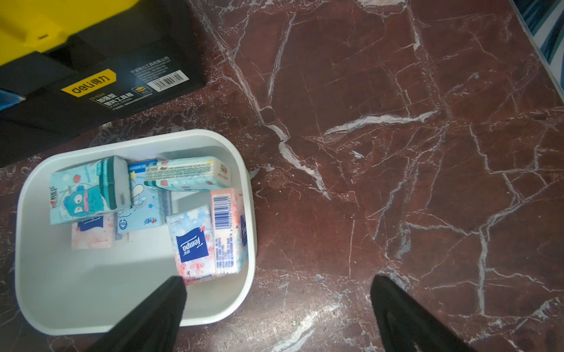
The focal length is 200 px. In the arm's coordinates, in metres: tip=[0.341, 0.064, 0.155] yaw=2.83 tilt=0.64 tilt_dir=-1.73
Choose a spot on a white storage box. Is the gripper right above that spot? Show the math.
White storage box: at (79, 290)
Spot straight below the gripper: (292, 240)
Gap right in the image ≈ -0.251 m
Gap up in the image ≈ -0.057 m
Image right, in the arm's axes = (cos(yaw), sin(yaw)) = (cos(2.83), sin(2.83)) = (-0.952, 0.307)
Image up, in the arm's axes = (-sin(yaw), cos(yaw)) = (-0.307, -0.952)
Move = gap right · image right + gap up · image up = -0.251 · (-0.952, 0.307) + (-0.057) · (-0.307, -0.952) = (0.256, -0.023) m
Goal = tip + move = (0.341, 0.064) + (0.256, -0.023) = (0.597, 0.041) m
Length of the move = √(0.256² + (-0.023)²) = 0.257 m
Lined up (within 0.02 m)? 0.257 ≥ 0.02, so no
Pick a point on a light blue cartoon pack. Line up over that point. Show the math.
Light blue cartoon pack: at (149, 210)
Spot straight below the gripper: (292, 240)
Gap right in the image ≈ -0.160 m
Gap up in the image ≈ 0.031 m
Image right, in the arm's axes = (cos(yaw), sin(yaw)) = (cos(2.83), sin(2.83)) = (-0.952, 0.307)
Image up, in the arm's axes = (-sin(yaw), cos(yaw)) = (-0.307, -0.952)
Move = gap right · image right + gap up · image up = -0.160 · (-0.952, 0.307) + 0.031 · (-0.307, -0.952) = (0.143, -0.079) m
Goal = tip + move = (0.341, 0.064) + (0.143, -0.079) = (0.484, -0.015) m
Length of the move = √(0.143² + (-0.079)²) = 0.163 m
Lined up to begin with (within 0.02 m)? 0.163 ≥ 0.02, so no
